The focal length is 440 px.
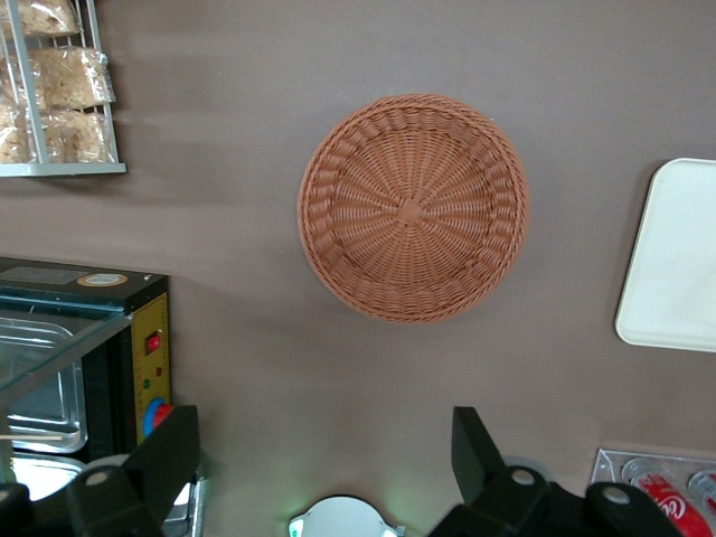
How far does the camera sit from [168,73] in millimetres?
580

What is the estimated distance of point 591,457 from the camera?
0.694m

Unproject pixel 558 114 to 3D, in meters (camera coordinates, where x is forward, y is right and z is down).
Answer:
(0.565, 0.259, -0.209)

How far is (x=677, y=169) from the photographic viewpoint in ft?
1.874

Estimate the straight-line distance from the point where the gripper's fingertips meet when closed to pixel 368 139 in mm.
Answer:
465

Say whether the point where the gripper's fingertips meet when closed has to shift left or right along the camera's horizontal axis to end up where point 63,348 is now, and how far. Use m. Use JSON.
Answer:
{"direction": "left", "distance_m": 0.299}

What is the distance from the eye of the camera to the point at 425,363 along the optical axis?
668mm

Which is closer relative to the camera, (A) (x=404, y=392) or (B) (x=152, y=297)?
(B) (x=152, y=297)

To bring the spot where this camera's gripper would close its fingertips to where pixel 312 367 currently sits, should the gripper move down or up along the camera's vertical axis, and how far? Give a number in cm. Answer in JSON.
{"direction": "down", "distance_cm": 9.4}

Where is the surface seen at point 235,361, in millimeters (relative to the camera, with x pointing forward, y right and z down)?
(687, -199, 139)

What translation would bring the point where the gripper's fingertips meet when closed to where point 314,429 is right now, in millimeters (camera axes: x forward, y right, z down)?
(547, -64, 201)

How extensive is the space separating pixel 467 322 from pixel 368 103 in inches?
13.44

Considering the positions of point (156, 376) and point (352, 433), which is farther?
point (352, 433)

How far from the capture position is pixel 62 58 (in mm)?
543

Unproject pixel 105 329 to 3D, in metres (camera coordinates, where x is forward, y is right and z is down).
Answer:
(0.512, -0.303, 0.065)

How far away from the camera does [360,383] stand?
2.244 ft

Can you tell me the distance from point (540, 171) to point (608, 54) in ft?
0.526

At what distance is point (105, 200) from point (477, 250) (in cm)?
53.9

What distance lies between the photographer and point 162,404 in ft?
2.231

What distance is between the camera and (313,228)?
0.579m

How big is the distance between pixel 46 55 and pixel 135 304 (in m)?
0.331

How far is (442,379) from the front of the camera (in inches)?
26.53

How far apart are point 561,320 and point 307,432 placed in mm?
436

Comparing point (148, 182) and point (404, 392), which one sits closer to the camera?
point (148, 182)

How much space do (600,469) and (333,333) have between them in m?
0.484
